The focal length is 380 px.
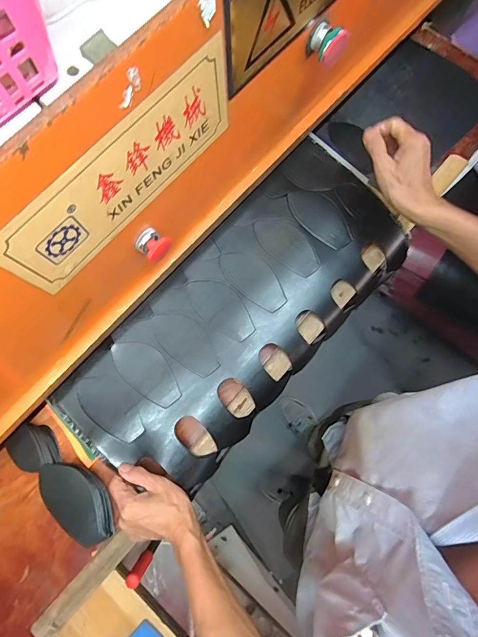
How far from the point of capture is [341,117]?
709 mm

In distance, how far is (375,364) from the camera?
1.503 meters

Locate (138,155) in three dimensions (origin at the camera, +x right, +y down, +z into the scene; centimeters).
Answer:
(-9.2, -15.0, 35.4)

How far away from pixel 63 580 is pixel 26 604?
6.5 cm

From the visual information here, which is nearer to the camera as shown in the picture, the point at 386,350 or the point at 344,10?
the point at 344,10

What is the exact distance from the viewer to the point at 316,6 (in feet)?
1.368

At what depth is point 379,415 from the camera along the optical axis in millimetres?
466

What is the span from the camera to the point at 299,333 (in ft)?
1.919

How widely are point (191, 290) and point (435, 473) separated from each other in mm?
394

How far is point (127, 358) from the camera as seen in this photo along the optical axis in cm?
56.5

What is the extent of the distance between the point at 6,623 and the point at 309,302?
638mm

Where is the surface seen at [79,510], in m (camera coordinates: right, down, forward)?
(-0.222, 0.269, 0.537)

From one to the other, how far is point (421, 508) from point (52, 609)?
20.98 inches

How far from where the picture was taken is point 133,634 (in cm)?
72.8

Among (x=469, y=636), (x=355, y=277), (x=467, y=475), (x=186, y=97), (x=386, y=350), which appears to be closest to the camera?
(x=469, y=636)

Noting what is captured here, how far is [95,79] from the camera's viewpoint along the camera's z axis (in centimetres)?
26.6

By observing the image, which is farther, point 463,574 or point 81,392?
point 81,392

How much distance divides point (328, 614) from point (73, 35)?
0.488 metres

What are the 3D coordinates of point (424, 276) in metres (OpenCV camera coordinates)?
(0.578, -0.132, 1.199)

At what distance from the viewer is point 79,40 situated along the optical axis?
280 millimetres

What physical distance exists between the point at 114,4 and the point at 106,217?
170mm

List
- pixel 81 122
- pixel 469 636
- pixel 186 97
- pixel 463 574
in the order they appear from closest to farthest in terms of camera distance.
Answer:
pixel 469 636, pixel 463 574, pixel 81 122, pixel 186 97
